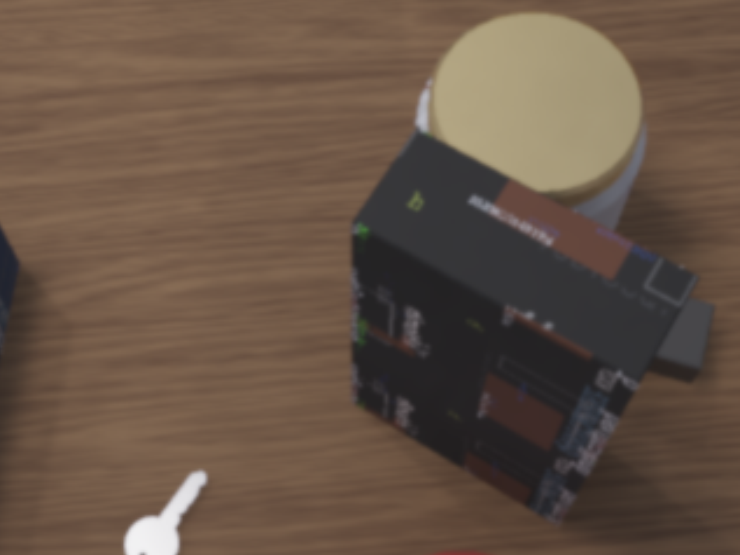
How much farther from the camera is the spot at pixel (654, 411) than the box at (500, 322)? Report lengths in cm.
15.9
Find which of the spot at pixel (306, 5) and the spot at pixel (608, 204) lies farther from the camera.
spot at pixel (306, 5)
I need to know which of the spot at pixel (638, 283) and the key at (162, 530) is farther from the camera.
key at (162, 530)
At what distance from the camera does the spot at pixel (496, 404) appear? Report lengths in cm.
47.7
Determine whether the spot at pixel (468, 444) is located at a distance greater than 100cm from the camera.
No
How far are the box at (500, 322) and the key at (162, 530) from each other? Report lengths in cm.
19.8
